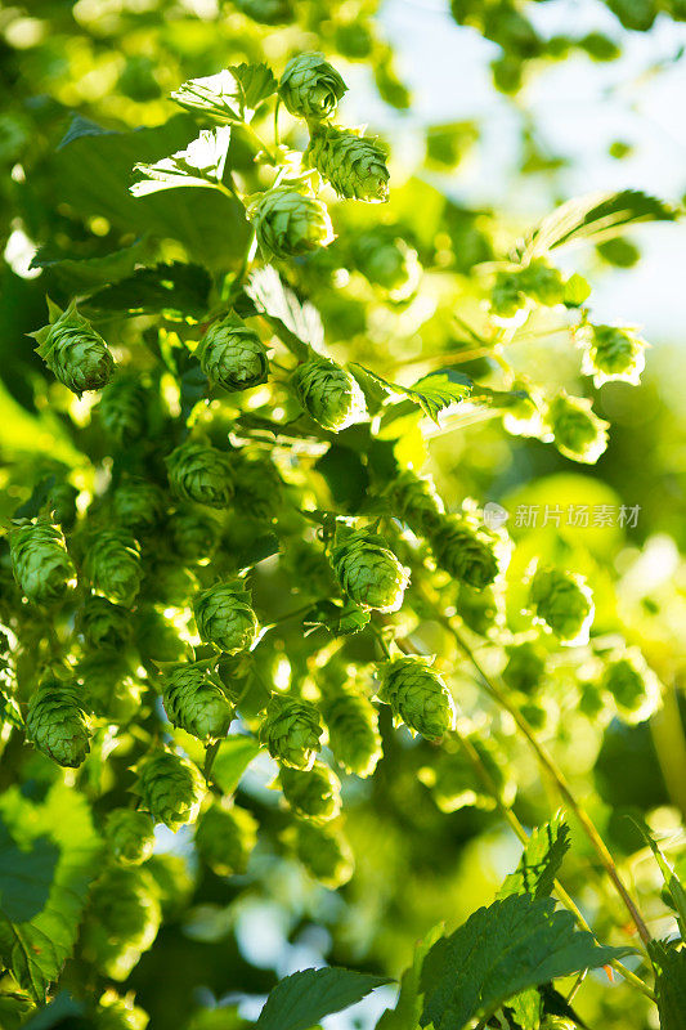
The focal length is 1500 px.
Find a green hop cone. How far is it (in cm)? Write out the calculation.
Location: (120, 919)
Edge pixels: (108, 975), (133, 865)
Size in pixels = √((133 − 108)² + (975 − 865)²) = 113 px
Actual size ≈ 4.1 cm
Distance = focal length × actual size / size in pixels = 1500 × 4.1 / 113 = 54.4 cm
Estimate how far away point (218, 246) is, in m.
0.570
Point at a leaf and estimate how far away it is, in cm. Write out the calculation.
Location: (595, 219)
Edge pixels: (519, 249), (663, 201)
Size in pixels = √((663 − 519)² + (249 − 201)²) = 152 px
Actual size ≈ 5.7 cm
Distance = focal length × actual size / size in pixels = 1500 × 5.7 / 152 = 56.2 cm
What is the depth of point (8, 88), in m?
0.689
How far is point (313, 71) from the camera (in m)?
0.471
